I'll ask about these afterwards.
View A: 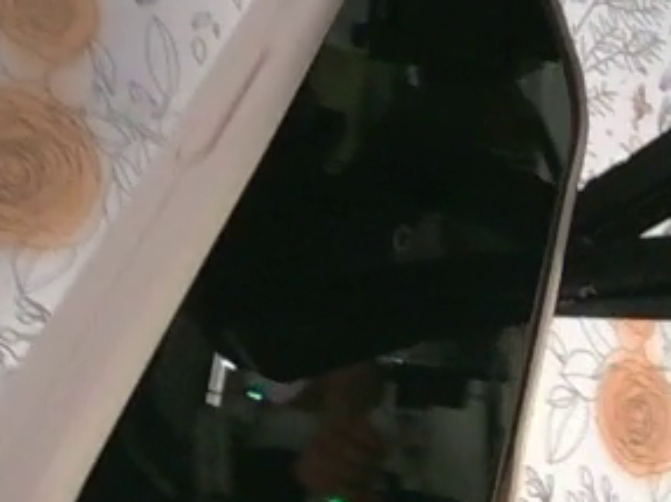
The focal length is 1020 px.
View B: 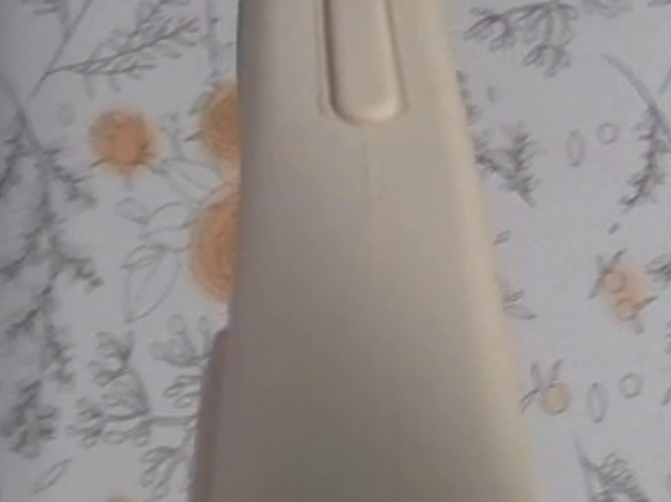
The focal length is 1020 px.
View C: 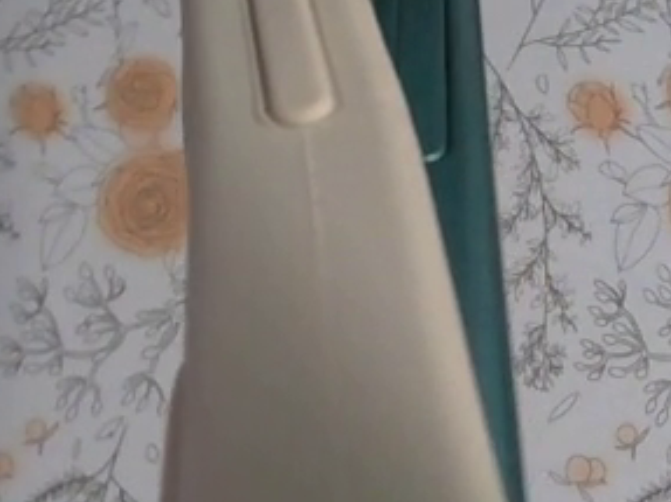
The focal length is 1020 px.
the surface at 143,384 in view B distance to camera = 30.8 centimeters
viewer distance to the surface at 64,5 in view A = 23.7 centimeters
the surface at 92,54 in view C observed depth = 37.5 centimeters
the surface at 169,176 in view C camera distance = 36.5 centimeters
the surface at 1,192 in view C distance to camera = 36.7 centimeters
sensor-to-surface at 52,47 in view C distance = 37.6 centimeters
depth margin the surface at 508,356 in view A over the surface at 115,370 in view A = 6.5 centimeters
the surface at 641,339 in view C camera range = 34.8 centimeters
